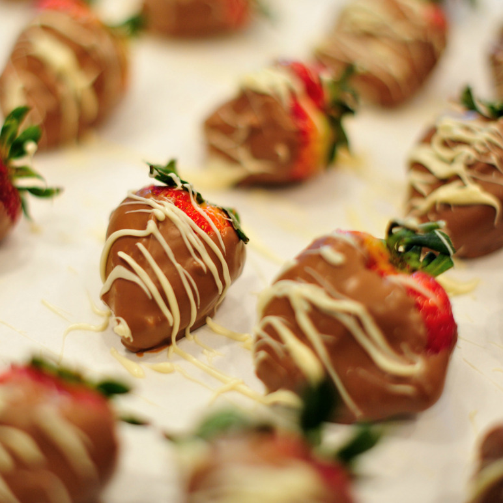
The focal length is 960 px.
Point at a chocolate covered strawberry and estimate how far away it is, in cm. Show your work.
Location: (361, 321)
Opposite edges: (257, 373), (451, 263)
Apparent size = √((451 − 257)² + (373 − 263)²) = 223 px
Actual size ≈ 4.8 cm
Distance = focal length × actual size ÷ apparent size = 960 × 4.8 ÷ 223 = 20.7 cm
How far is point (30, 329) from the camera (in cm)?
23.3
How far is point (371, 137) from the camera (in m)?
0.30
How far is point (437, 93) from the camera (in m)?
0.32
